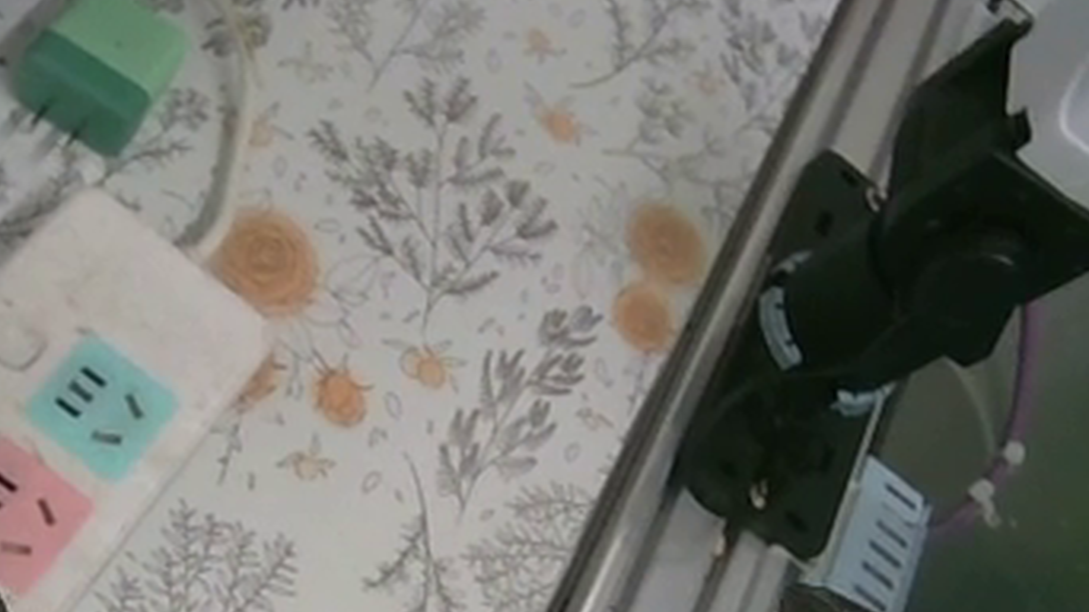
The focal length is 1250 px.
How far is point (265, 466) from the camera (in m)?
0.411
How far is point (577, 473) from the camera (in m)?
0.463
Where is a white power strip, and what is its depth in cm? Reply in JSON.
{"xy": [81, 374], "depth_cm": 36.3}
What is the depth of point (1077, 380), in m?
0.602
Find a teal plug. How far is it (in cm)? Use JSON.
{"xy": [103, 65], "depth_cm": 40.7}
